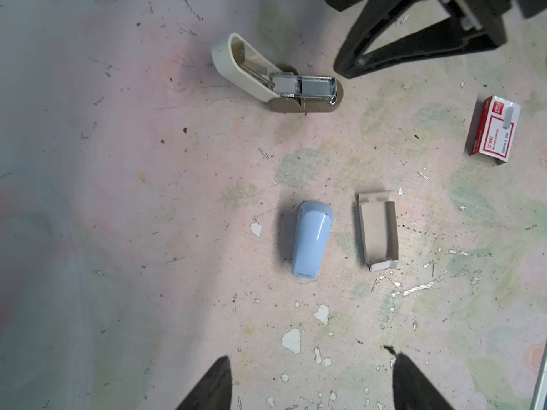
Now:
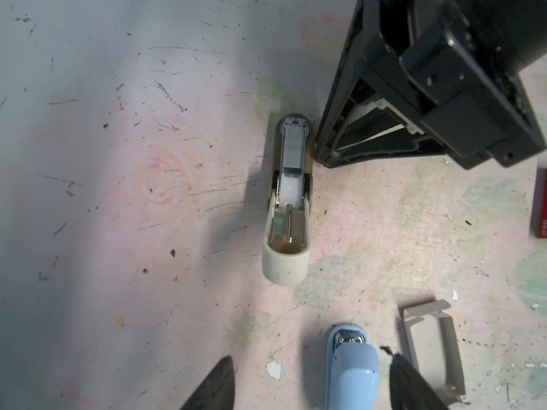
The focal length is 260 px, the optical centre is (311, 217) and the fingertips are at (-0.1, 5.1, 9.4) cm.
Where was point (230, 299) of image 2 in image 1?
[226, 171]
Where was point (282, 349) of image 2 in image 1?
[263, 214]
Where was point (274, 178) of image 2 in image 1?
[270, 78]
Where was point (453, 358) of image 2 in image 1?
[393, 236]
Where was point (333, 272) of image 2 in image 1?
[307, 161]
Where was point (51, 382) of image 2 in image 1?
[87, 215]
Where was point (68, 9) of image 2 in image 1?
out of view
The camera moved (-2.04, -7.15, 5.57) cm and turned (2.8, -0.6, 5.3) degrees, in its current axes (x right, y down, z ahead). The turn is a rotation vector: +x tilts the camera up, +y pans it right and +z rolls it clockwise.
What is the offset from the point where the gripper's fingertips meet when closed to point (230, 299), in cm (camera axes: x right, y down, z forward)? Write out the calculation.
In image 1: (226, 171)
Lens distortion: small, but non-square pixels can throw off triangulation
Estimated depth ≈ 17.7 cm
Right of the camera ≈ -5.5 cm
Down from the camera ≈ 5.2 cm
Offset = (right, down, depth) - fingertips = (-5.5, 5.2, 17.7) - (-0.1, 5.1, 9.4) = (-5.4, 0.1, 8.3) cm
Between the fingers? no
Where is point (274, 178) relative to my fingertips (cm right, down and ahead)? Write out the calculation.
In image 1: (270, 78)
Lens distortion: small, but non-square pixels can throw off triangulation
Estimated depth ≈ 15.9 cm
Right of the camera ≈ -2.2 cm
Down from the camera ≈ -2.2 cm
Offset = (right, down, depth) - fingertips = (-2.2, -2.2, 15.9) - (-0.1, 5.1, 9.4) = (-2.1, -7.3, 6.5) cm
Between the fingers? no
